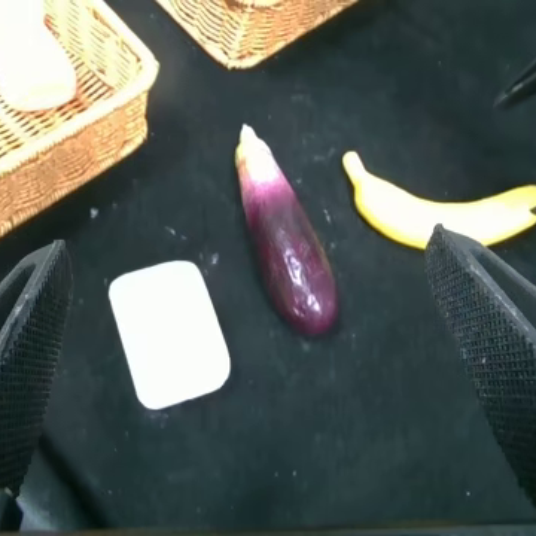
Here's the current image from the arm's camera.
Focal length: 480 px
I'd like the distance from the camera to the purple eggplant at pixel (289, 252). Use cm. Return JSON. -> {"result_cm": 31.7}
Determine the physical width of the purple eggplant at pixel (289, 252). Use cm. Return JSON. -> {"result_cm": 4.0}
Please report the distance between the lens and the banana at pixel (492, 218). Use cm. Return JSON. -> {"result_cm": 37.4}
